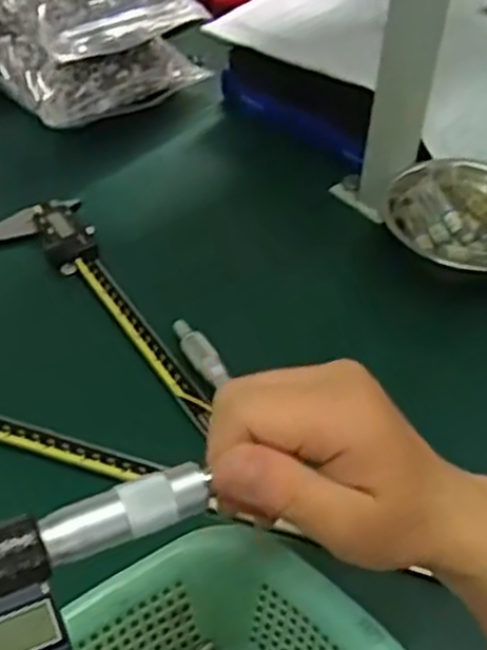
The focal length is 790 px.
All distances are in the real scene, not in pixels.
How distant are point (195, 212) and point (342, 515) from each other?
52.3 centimetres

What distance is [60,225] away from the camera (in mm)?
625

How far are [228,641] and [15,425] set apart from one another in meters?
0.193

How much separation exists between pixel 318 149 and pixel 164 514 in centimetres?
51.8

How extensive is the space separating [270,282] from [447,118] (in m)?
0.219

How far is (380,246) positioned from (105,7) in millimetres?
304

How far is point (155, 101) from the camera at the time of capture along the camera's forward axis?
754 millimetres

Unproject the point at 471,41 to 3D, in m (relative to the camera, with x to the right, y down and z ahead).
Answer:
(0.205, -0.254, 0.711)

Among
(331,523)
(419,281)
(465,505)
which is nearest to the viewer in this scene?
(331,523)

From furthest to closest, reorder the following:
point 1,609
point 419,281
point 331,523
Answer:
point 419,281 > point 331,523 > point 1,609

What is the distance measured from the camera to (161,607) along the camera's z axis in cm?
36.3

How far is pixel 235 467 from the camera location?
0.243 meters

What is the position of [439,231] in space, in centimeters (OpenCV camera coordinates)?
(15.0, -7.1, 60.0)

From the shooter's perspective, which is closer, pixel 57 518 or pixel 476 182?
pixel 57 518

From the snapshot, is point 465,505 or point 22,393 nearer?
point 465,505

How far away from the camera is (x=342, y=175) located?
0.687 metres

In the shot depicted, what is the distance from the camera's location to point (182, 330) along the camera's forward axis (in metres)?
0.548

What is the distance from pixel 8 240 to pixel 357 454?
0.449m

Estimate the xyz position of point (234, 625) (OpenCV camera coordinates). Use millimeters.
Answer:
(-4, 151, 392)

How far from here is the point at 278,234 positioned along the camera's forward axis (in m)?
0.703

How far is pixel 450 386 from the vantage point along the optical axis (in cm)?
55.7

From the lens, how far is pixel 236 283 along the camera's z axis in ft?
2.314

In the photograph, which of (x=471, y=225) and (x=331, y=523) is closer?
(x=331, y=523)
